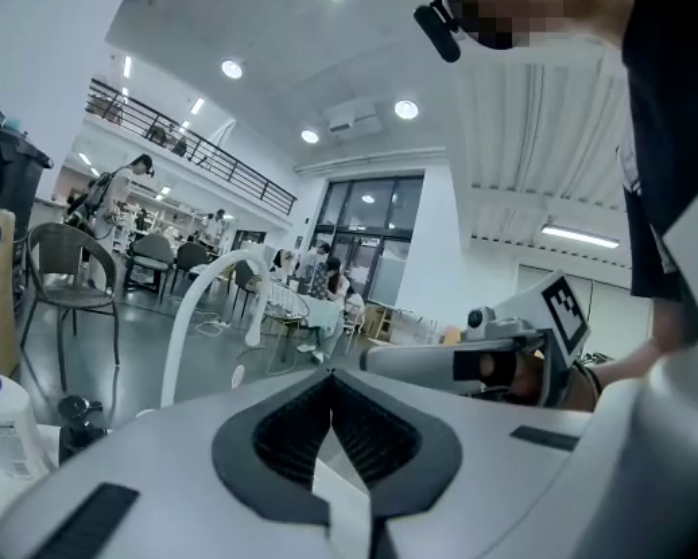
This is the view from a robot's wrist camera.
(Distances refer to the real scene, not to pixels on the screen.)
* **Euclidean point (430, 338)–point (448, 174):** 3.90m.
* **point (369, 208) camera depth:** 5.91m.
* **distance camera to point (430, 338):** 3.91m.
